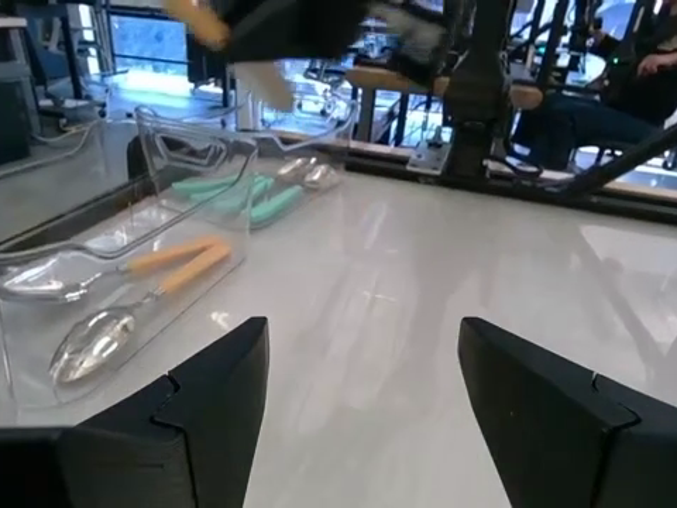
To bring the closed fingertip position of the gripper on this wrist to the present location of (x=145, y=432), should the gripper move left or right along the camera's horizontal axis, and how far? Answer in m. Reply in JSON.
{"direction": "left", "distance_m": 0.031}

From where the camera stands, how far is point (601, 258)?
1.633ft

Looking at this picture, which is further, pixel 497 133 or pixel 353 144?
pixel 353 144

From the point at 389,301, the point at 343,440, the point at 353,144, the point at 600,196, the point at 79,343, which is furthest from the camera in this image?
the point at 353,144

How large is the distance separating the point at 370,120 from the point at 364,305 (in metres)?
1.76

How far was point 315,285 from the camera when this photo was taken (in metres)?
0.41

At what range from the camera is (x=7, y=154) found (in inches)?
111.04

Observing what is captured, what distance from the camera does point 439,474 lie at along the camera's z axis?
0.25 m

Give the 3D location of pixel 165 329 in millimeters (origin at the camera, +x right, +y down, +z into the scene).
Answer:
(-129, 56, 334)

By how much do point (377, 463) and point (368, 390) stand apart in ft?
0.18

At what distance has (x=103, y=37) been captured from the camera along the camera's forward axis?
13.285 ft

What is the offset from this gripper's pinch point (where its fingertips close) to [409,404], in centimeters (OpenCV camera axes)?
(3.9, 7.6, 18.3)

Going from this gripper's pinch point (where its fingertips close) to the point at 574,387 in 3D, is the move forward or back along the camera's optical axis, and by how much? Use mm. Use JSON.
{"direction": "back", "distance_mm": 39}

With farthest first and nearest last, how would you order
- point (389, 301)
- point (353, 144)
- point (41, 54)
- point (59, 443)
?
point (41, 54)
point (353, 144)
point (389, 301)
point (59, 443)

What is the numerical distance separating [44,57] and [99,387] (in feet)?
13.93

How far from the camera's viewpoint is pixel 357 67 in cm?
198.1

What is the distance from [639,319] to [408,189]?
323mm

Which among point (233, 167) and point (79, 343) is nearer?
point (79, 343)

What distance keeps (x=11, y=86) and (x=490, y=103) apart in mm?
3208

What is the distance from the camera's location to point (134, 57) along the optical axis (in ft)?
13.94

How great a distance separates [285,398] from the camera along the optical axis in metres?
0.29

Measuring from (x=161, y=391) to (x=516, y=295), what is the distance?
1.311ft

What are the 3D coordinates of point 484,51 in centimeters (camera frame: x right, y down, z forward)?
(17.9, -24.9, 56.7)

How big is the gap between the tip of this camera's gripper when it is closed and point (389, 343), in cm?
24.2

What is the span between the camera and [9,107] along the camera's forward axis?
2.75m

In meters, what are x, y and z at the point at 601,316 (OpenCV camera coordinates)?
(0.228, 0.055, 0.401)

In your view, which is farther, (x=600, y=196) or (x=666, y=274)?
(x=600, y=196)
